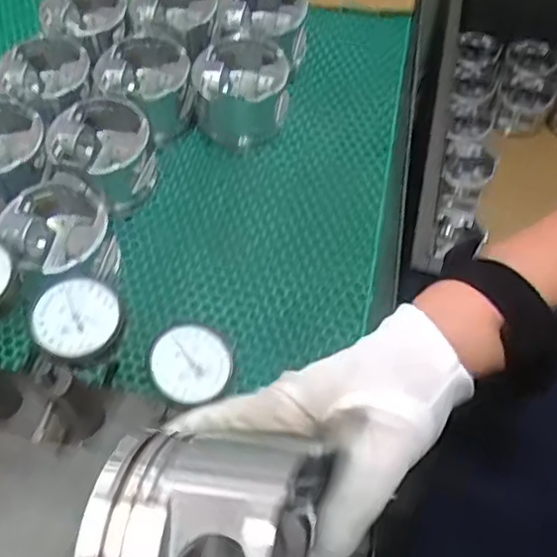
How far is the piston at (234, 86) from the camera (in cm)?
68.9
